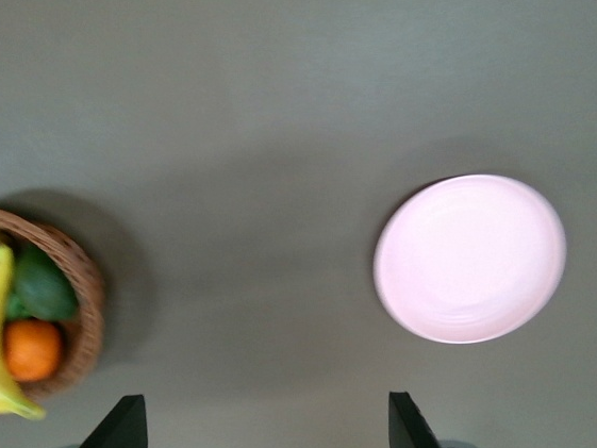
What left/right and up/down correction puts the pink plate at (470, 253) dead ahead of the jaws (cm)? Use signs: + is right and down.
+21.2, -2.1
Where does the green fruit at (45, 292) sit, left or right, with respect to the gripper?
left
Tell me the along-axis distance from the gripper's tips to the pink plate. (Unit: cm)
30.2
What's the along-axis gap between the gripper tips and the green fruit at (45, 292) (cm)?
27.8
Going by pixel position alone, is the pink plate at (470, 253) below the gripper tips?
no
